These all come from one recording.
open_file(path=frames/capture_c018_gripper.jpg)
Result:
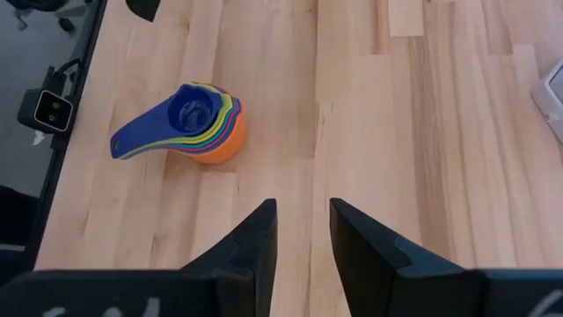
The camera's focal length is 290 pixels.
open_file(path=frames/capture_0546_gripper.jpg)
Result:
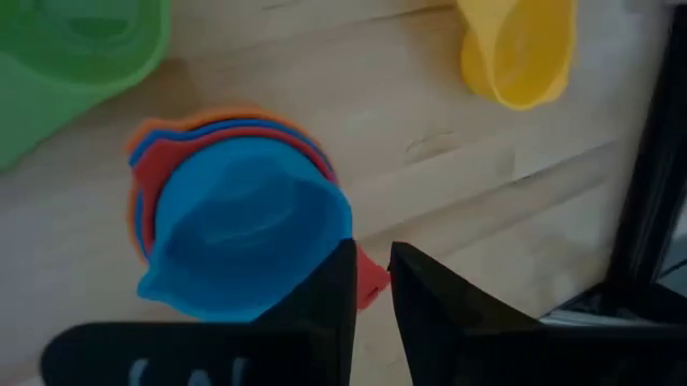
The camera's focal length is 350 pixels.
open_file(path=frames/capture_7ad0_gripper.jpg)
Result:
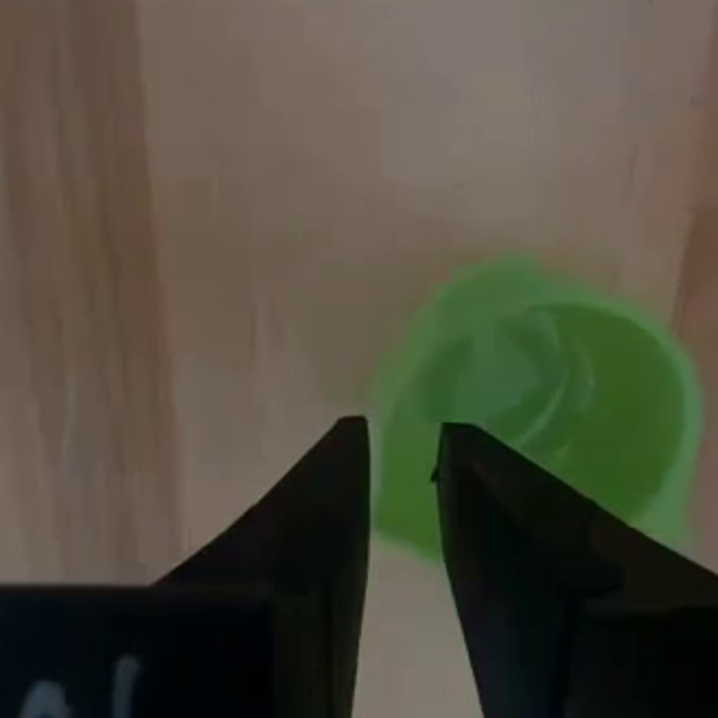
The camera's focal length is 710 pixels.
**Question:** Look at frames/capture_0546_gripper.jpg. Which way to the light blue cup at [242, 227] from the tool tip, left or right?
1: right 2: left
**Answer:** 2

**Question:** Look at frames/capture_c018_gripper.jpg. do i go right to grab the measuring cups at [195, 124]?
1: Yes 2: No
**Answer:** 2

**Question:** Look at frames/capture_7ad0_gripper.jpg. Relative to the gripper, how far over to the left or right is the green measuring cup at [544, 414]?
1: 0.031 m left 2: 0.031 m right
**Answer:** 2

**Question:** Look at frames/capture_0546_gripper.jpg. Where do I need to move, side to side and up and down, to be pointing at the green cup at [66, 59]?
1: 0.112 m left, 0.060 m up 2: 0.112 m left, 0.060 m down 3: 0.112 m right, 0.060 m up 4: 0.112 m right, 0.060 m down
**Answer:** 1

